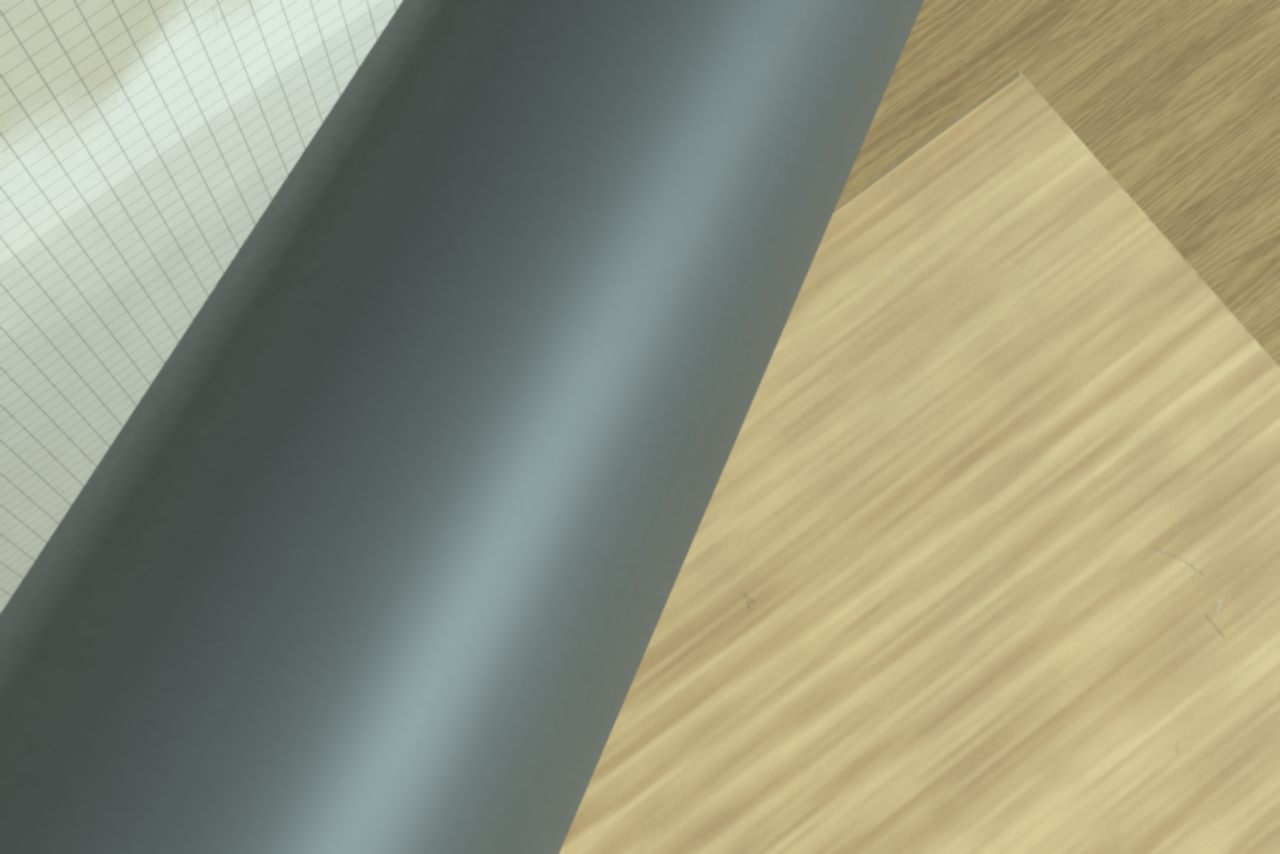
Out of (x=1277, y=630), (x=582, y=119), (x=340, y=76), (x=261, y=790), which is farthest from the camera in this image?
(x=340, y=76)

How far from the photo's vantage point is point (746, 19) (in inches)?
9.00

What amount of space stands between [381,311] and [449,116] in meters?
0.026

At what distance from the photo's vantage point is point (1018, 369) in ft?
2.163

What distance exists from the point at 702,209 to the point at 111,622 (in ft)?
0.231

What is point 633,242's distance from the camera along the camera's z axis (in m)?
0.208

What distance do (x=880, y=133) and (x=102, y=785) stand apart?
134.1 cm

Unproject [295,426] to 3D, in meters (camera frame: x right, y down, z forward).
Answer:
(-0.028, 0.000, 0.187)

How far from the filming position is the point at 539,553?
18.9 cm

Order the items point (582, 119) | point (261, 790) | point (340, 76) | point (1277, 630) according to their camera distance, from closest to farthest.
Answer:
1. point (261, 790)
2. point (582, 119)
3. point (1277, 630)
4. point (340, 76)

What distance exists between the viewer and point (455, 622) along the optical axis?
182 mm

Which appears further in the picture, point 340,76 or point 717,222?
point 340,76

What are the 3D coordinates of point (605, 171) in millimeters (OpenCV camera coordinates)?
(-3, -24, 210)

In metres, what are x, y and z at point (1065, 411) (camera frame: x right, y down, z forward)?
(0.123, -0.004, 0.656)

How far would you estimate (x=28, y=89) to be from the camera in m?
0.725

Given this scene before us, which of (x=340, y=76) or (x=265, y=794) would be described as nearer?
(x=265, y=794)

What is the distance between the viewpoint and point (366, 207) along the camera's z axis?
0.206m

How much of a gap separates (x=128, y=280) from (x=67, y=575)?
732mm

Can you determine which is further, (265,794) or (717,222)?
(717,222)

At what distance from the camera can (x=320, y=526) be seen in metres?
0.181

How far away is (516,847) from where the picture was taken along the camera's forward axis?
0.183 metres

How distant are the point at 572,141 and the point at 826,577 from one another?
1.451 ft

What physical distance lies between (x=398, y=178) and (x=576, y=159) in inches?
0.65
